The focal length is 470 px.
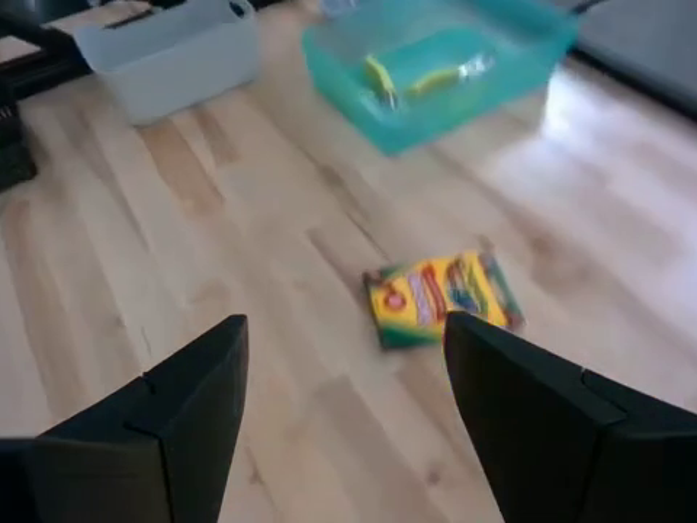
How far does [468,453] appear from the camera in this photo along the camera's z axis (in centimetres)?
32.6

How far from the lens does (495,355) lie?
9.1 cm

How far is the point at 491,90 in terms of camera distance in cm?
50.7

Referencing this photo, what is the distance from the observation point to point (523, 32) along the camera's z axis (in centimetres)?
58.4

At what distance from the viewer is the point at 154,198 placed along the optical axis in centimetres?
47.5

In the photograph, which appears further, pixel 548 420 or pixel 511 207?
pixel 511 207

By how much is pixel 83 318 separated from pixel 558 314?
0.394 metres

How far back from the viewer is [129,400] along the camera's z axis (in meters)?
0.065

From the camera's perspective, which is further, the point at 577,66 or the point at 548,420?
the point at 577,66

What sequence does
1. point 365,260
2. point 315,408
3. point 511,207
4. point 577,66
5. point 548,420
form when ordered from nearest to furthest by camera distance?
1. point 548,420
2. point 315,408
3. point 365,260
4. point 511,207
5. point 577,66

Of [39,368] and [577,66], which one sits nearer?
[39,368]

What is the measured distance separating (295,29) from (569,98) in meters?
0.369

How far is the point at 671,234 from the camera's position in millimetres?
428

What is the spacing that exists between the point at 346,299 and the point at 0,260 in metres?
0.340

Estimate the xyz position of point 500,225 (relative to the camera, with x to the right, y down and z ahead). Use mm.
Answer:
(136, -32, 440)

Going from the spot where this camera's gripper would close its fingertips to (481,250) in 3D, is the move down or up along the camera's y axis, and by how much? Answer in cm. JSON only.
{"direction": "up", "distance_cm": 2.7}

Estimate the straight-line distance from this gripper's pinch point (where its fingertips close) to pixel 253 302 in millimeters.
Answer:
301

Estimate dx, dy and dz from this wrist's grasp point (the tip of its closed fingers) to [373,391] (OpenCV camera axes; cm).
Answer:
(1.6, 7.8, 24.3)

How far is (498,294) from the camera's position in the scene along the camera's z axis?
389 millimetres

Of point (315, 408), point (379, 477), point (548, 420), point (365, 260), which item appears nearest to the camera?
point (548, 420)

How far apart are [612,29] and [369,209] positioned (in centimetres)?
43.2

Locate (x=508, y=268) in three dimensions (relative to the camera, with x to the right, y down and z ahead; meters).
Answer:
(0.135, 0.005, 0.412)

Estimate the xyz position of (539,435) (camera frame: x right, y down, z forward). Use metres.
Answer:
(0.030, 0.028, 0.078)

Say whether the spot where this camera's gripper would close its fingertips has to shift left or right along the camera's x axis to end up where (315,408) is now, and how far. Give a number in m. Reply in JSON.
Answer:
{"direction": "left", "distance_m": 0.026}

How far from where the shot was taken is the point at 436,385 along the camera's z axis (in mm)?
354

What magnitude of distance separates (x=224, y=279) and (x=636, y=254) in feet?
1.156

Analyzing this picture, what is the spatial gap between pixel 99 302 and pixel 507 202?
383 mm
